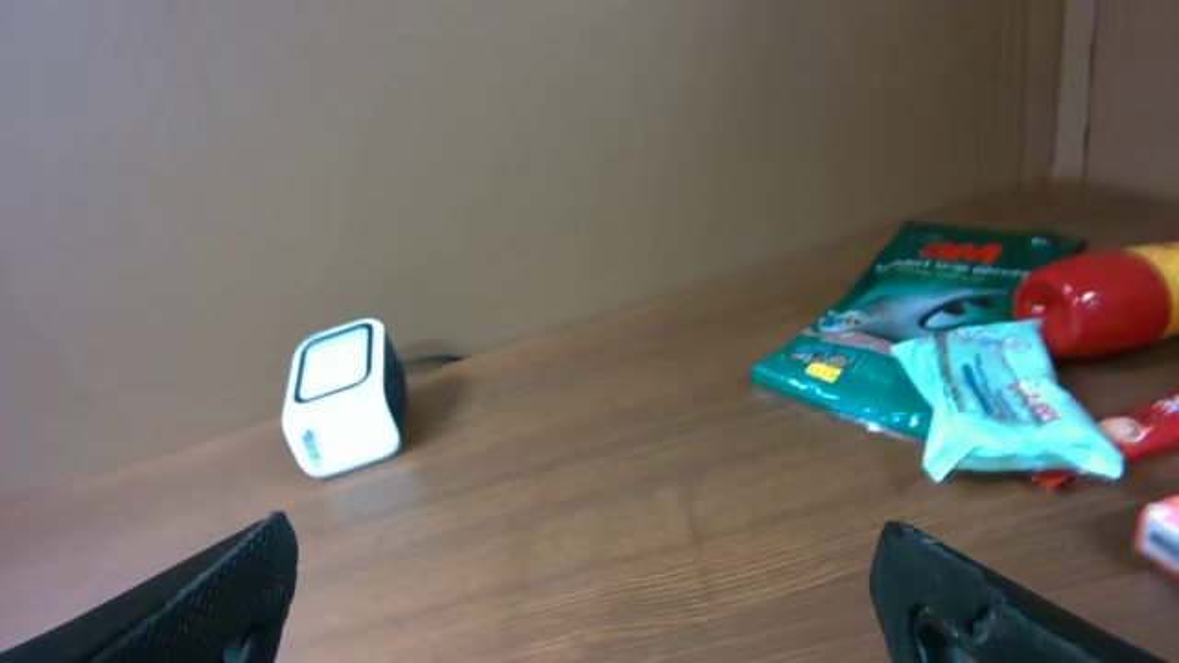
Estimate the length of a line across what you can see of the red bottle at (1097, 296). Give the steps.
Real span ≈ 6.0 cm
Edge pixels: (1092, 252), (1105, 353)
Span in pixels = √((1105 - 1092)² + (353 - 252)²) = 102 px
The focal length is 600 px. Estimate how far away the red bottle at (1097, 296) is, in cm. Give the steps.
Depth = focal length · real span / span in pixels = 600 · 6.0 / 102 = 35.3 cm
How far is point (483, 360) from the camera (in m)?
0.624
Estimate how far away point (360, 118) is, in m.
0.535
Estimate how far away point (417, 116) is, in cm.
54.1
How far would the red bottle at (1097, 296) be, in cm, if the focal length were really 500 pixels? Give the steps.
Depth = focal length · real span / span in pixels = 500 · 6.0 / 102 = 29.4 cm
